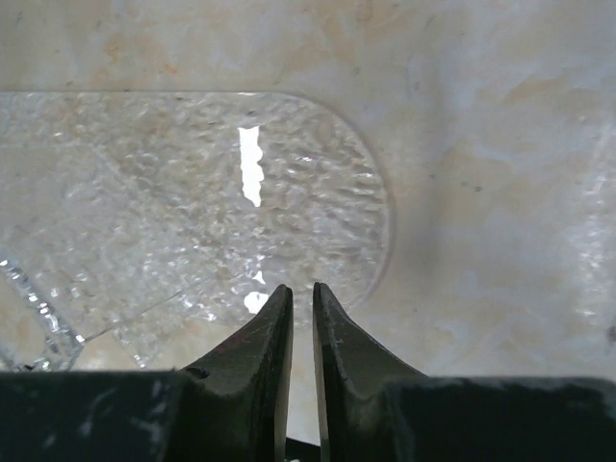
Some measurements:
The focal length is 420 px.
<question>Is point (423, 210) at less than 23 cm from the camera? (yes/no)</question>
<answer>yes</answer>
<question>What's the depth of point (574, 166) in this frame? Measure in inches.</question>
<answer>5.9 in or so.</answer>
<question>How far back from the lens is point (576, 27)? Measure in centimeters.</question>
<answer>Maybe 14.1 cm.</answer>
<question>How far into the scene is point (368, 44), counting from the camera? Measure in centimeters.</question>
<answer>The camera is 16.9 cm from point (368, 44).</answer>
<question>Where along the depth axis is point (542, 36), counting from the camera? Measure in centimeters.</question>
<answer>Somewhere near 14.5 cm.</answer>
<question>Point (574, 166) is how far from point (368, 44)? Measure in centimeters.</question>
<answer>Roughly 9.2 cm in a straight line.</answer>
